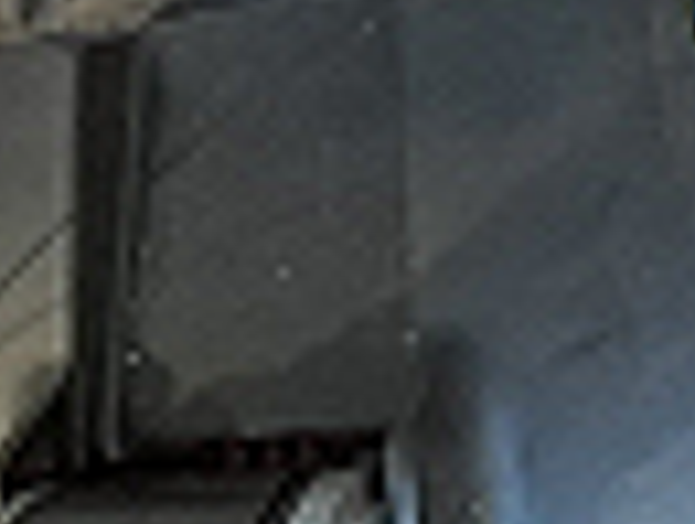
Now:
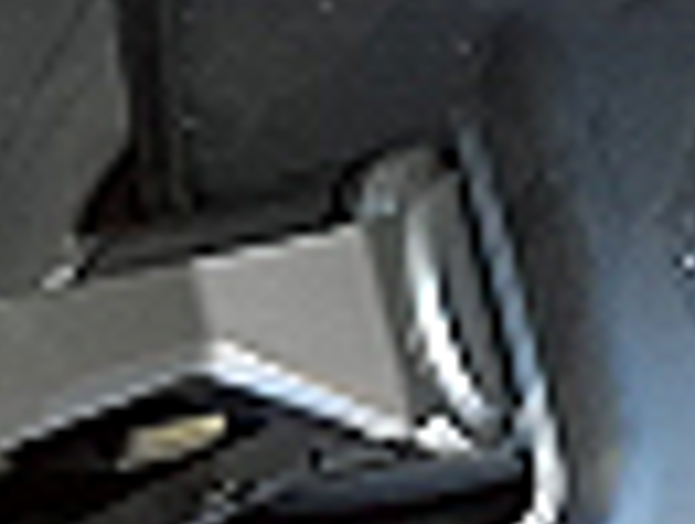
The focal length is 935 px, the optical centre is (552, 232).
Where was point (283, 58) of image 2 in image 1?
[232, 316]
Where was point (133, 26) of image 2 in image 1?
[89, 262]
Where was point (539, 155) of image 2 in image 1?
[467, 479]
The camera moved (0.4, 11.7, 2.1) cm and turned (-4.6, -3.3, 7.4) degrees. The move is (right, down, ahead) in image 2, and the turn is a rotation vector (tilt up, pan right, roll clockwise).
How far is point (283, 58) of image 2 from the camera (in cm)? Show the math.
In image 1: (232, 316)
Lens distortion: small
Corrected for the turn = (232, 316) rotated by (4.6, 3.3, -7.4) degrees = (301, 276)
Shift in y = 276 - 58 = 218 px
Pixels from centre = 276 - 232 = 44 px
Depth = (focal length × move down - pixels from centre × move ahead) / shift = (935 × 11.7 - 44 × 2.1) / 218 = (10939.5 - 92.4) / 218 = 10847.1 / 218 = 49.8 cm
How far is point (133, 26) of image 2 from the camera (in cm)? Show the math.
In image 1: (89, 262)
Lens distortion: small
Corrected for the turn = (89, 262) rotated by (4.6, 3.3, -7.4) degrees = (158, 242)
Shift in y = 242 - 26 = 216 px
Pixels from centre = 242 - 232 = 10 px
Depth = (focal length × move down - pixels from centre × move ahead) / shift = (935 × 11.7 - 10 × 2.1) / 216 = (10939.5 - 21) / 216 = 10918.5 / 216 = 50.5 cm
